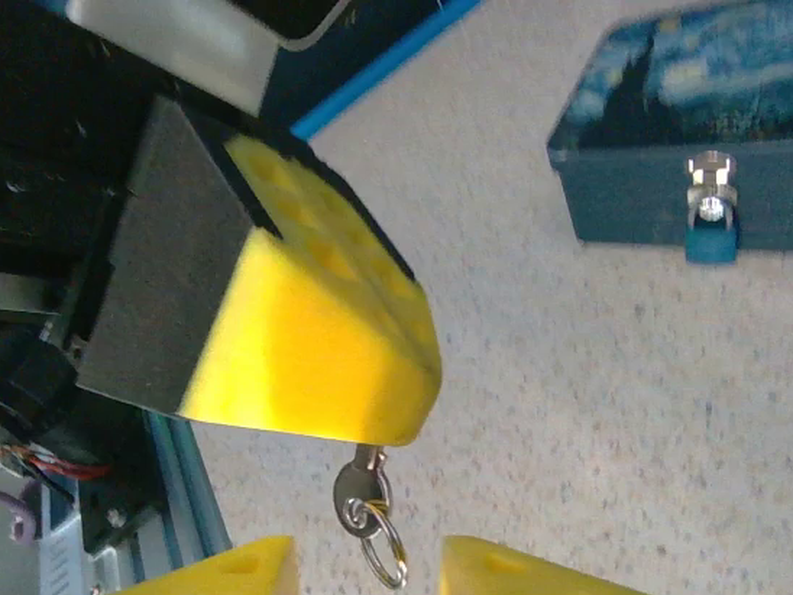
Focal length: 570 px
After mirroring the image left-to-right, which would appear higher, the silvery clasp @ [709, 177] or the key @ [362, 482]? Answer: the silvery clasp
Pulling a blind down over this picture from the top, which disappears first: the padlock @ [709, 239] or the key @ [362, 482]? Answer: the padlock
To stop the silvery clasp @ [709, 177] from being pushed sideways into the key @ [362, 482], which side of the silvery clasp @ [709, 177] should a stopper go on, left or right, as the camera sees it? Answer: left
If the arm is centered on the key @ [362, 482] and needs to be centered on the silvery clasp @ [709, 177], does it move right or left in the camera view? Answer: right
Suppose a depth sensor read the key @ [362, 482] as exactly as far away as the silvery clasp @ [709, 177], and the reading for the silvery clasp @ [709, 177] was accurate. Was the reading for the key @ [362, 482] too low or too high? Answer: too high
If you push the padlock @ [709, 239] toward the centre of the photo, on which side of it are you, left or right? Answer: right
